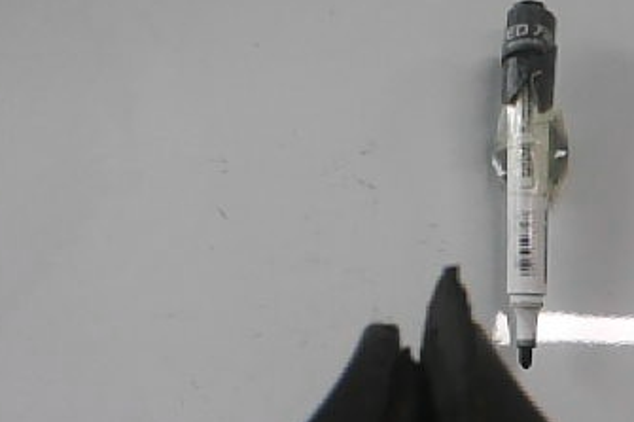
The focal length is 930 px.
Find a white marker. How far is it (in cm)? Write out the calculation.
Pixel: (532, 142)
Edges: (530, 0), (530, 362)
Apparent size = 362 - 0 = 362 px
Physical size: about 13.4 cm
Depth = focal length * physical size / apparent size = 930 * 13.4 / 362 = 34.4 cm
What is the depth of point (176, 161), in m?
0.367
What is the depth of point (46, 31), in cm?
37.8
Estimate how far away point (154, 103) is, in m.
0.372
